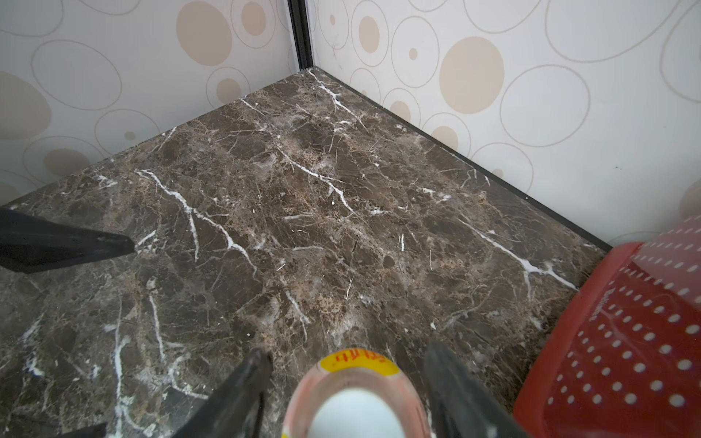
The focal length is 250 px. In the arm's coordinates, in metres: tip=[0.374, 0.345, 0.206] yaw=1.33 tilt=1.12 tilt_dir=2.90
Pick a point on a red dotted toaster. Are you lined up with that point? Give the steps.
Red dotted toaster: at (625, 340)
Spot straight below the gripper: (352, 396)
Offset right in the picture ≈ 0.197 m
Offset up in the picture ≈ 0.026 m
Picture right, in the arm's axes = (cos(yaw), sin(yaw)) = (cos(1.33), sin(1.33)) = (0.238, 0.971)
Picture up, in the arm's axes = (-sin(yaw), cos(yaw)) = (-0.971, 0.238)
Move = offset right * picture right + offset up * picture up = 0.197 * (0.238, 0.971) + 0.026 * (-0.971, 0.238) = (0.022, 0.197) m
Target = tip + move = (0.374, 0.345) + (0.022, 0.197) = (0.396, 0.542) m
Distance to move = sqrt(0.022^2 + 0.197^2) = 0.198 m
Lined up (within 0.02 m)? 0.198 >= 0.02, so no
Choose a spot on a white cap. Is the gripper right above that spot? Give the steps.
White cap: at (356, 413)
Spot straight below the gripper: (352, 396)
Offset right in the picture ≈ 0.002 m
Offset up in the picture ≈ -0.016 m
Picture right, in the arm's axes = (cos(yaw), sin(yaw)) = (cos(1.33), sin(1.33)) = (0.238, 0.971)
Picture up, in the arm's axes = (-sin(yaw), cos(yaw)) = (-0.971, 0.238)
Move = offset right * picture right + offset up * picture up = 0.002 * (0.238, 0.971) + (-0.016) * (-0.971, 0.238) = (0.016, -0.002) m
Target = tip + move = (0.374, 0.345) + (0.016, -0.002) = (0.390, 0.343) m
Distance to move = sqrt(0.016^2 + (-0.002)^2) = 0.016 m
Lined up (within 0.02 m)? 0.016 < 0.02, so yes
